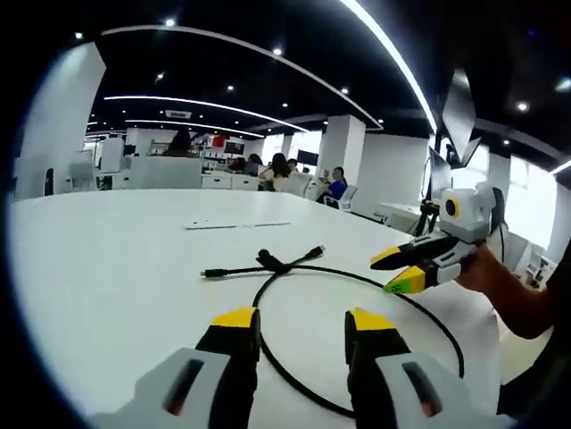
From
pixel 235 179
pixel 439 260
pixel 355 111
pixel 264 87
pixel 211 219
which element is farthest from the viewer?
pixel 355 111

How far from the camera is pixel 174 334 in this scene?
4.89 inches

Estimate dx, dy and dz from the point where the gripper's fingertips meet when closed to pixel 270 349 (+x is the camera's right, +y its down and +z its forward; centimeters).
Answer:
(-2.2, 6.9, 1.9)

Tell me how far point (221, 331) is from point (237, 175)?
2.584 m

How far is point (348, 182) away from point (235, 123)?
4.243 meters

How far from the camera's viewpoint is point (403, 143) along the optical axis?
167.50 inches

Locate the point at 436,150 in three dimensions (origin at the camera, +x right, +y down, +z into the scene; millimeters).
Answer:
(666, -331, 675)

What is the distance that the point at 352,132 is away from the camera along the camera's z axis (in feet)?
13.713

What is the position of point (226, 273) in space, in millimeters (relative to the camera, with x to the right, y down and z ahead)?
(-98, 74, 237)

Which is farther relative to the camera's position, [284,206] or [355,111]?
[355,111]

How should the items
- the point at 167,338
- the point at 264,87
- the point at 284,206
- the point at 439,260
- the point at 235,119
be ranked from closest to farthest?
the point at 167,338 < the point at 439,260 < the point at 284,206 < the point at 264,87 < the point at 235,119

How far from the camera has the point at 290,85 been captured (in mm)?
3208

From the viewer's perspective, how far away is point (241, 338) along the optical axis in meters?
0.070

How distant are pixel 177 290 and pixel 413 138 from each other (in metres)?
5.535

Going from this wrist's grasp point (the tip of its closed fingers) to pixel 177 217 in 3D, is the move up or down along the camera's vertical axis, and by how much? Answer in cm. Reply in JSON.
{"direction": "up", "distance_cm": 5.6}

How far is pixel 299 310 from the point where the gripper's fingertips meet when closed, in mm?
98

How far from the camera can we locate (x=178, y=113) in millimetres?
4632

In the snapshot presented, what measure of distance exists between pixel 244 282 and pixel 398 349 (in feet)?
0.711

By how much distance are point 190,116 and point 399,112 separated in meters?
6.367

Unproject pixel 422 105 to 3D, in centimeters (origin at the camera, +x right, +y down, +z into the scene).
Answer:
(209.0, -191.8, 219.3)

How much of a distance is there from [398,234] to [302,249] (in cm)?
46.0

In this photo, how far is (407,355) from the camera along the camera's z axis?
5.1 cm

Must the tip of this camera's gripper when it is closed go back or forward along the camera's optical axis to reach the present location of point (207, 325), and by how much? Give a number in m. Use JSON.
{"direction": "forward", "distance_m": 0.026}

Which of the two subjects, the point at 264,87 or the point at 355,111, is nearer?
the point at 264,87

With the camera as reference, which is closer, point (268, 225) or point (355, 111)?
point (268, 225)

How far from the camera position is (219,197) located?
2.585 feet

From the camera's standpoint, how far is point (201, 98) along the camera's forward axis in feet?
12.645
